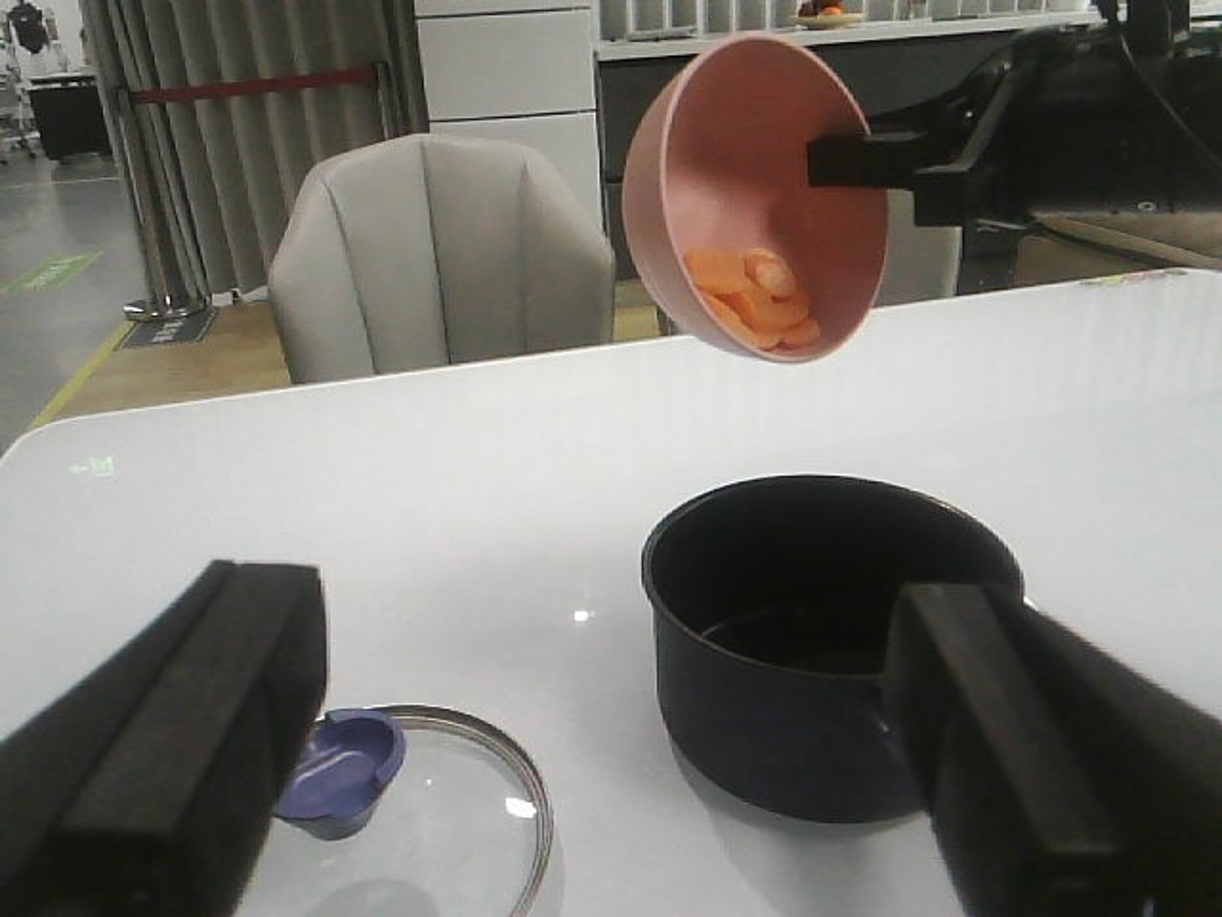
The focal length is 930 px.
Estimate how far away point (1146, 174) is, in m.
0.334
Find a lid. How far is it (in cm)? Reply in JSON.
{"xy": [455, 841], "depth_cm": 41.3}
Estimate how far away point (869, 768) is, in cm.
38.4
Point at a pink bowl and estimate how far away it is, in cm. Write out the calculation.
Pixel: (715, 176)
Edge pixels: (727, 351), (789, 42)
Size in the image = √((789 - 727)² + (351 - 42)²) = 315 px
Real size ≈ 13.0 cm
Depth = focal length × real size / size in the image = 930 × 13.0 / 315 = 38.4 cm
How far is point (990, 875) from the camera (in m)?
0.080
